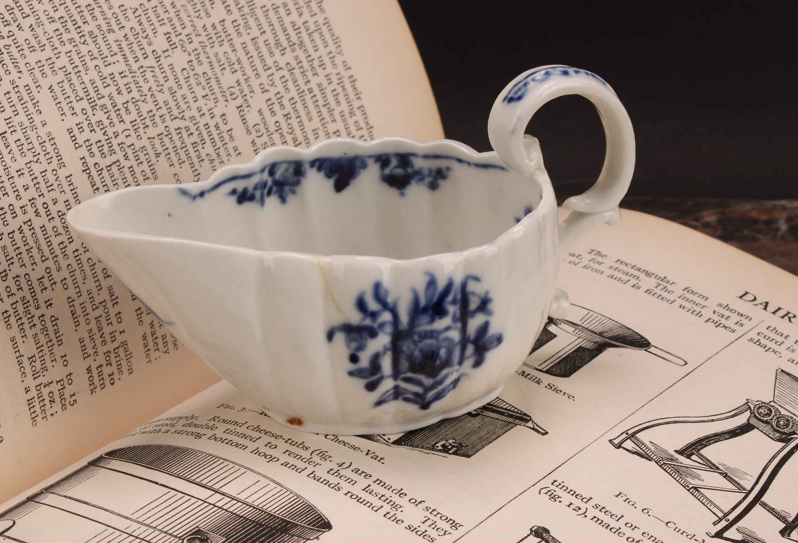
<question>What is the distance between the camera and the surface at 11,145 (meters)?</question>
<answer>0.232 m</answer>
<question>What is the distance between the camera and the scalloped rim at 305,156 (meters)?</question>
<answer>0.240 m</answer>
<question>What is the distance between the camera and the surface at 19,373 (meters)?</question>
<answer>0.230 m</answer>
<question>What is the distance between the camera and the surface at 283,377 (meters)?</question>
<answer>0.207 m</answer>
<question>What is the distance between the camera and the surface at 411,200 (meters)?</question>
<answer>0.250 m</answer>
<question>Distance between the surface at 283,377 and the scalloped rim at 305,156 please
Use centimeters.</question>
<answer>5.4 cm</answer>
